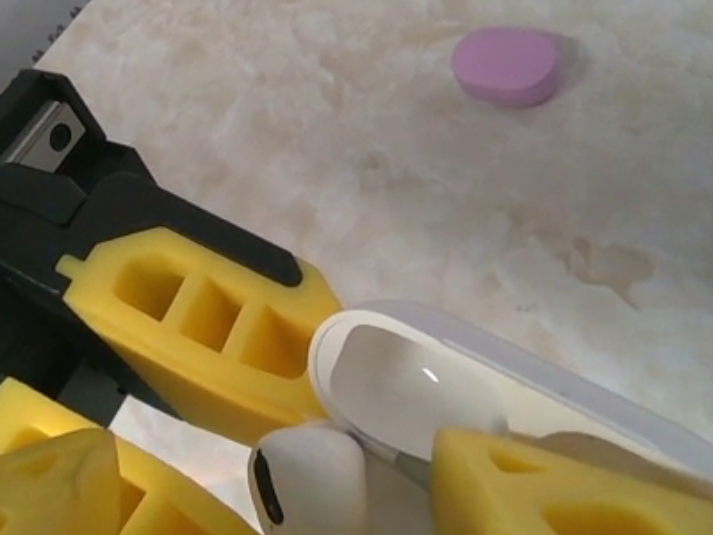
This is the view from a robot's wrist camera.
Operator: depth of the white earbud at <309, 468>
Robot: Approx. 3.7 inches
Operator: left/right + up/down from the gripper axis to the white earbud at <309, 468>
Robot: 0.2 inches right, then 0.1 inches down
